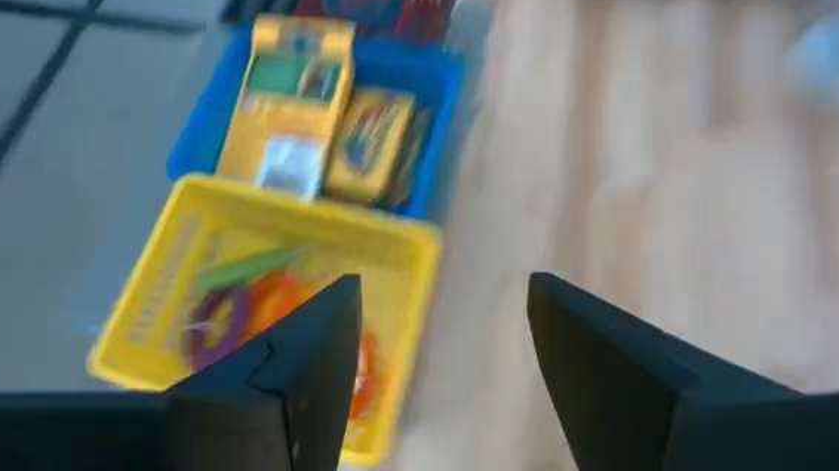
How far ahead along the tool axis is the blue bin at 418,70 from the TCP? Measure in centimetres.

21.0 centimetres.

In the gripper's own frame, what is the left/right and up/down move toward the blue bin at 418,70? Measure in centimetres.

The sideways and vertical offset from the gripper's axis to the blue bin at 418,70 is 0.3 centimetres to the left and 3.5 centimetres up.

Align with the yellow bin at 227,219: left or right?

My answer: left.

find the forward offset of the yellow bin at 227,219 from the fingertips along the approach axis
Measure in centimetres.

17.5 centimetres or so.

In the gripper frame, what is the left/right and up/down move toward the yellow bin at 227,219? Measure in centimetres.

Move the gripper 11.9 centimetres to the left and 5.0 centimetres down.

